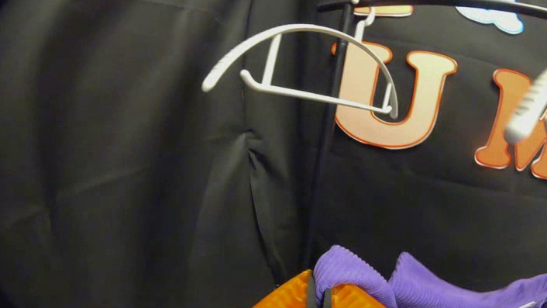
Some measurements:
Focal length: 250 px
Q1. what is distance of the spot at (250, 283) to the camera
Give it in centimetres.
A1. 80.7 cm

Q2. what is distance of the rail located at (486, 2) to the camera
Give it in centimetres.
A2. 14.0 cm

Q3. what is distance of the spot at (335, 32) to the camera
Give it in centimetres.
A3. 23.7 cm

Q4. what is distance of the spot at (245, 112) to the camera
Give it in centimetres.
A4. 72.2 cm

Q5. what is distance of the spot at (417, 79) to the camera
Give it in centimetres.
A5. 49.9 cm

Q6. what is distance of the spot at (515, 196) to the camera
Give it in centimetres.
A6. 41.7 cm

